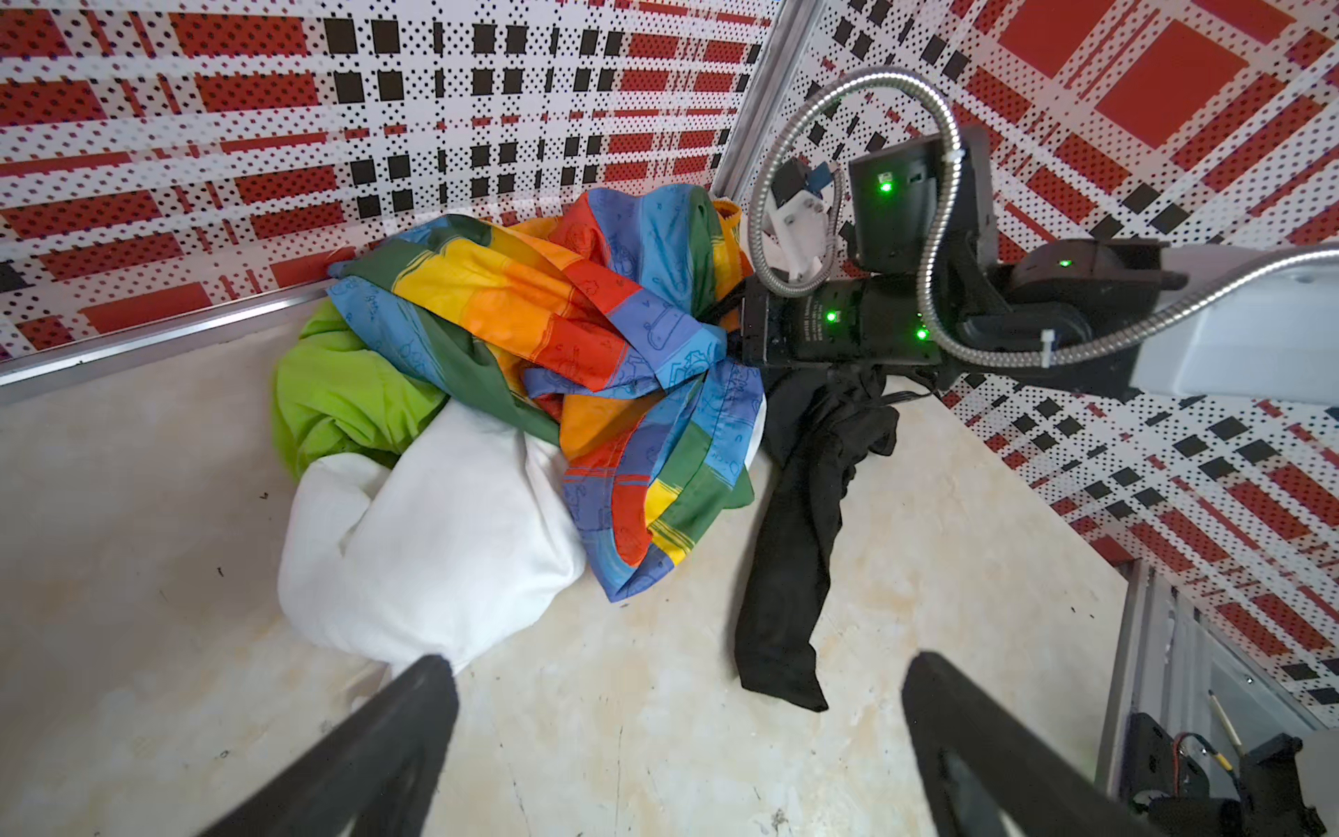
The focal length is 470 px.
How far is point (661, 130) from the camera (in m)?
0.605
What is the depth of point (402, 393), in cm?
29.8
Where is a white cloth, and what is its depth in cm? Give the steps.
Pixel: (434, 553)
Edge pixels: (394, 469), (477, 655)
Span in the image = sqrt((477 - 394)^2 + (655 - 469)^2) = 204 px
True span: about 11.4 cm
Depth = focal length * true span / span in the image = 470 * 11.4 / 204 = 26.3 cm
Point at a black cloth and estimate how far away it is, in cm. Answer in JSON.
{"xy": [830, 413], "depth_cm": 46.4}
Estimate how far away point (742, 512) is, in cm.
43.2
